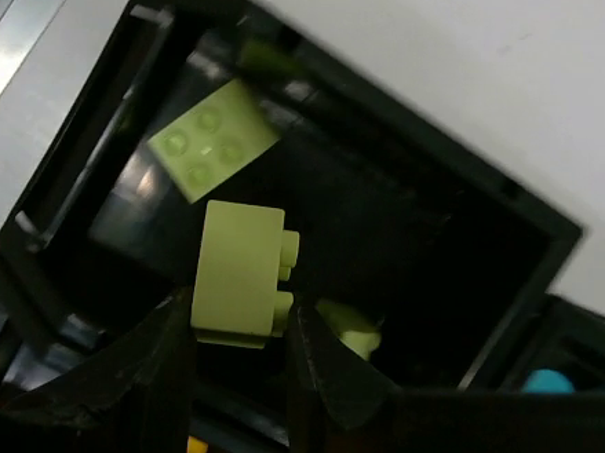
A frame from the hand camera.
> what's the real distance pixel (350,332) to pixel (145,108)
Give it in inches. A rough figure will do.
5 in.
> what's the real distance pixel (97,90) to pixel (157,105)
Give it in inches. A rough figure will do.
1 in.
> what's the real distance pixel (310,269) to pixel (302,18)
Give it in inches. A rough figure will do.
4 in.
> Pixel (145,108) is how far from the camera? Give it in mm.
212 mm.
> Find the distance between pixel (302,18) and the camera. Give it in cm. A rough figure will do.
25 cm.
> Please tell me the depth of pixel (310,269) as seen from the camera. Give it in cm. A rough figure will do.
26 cm.
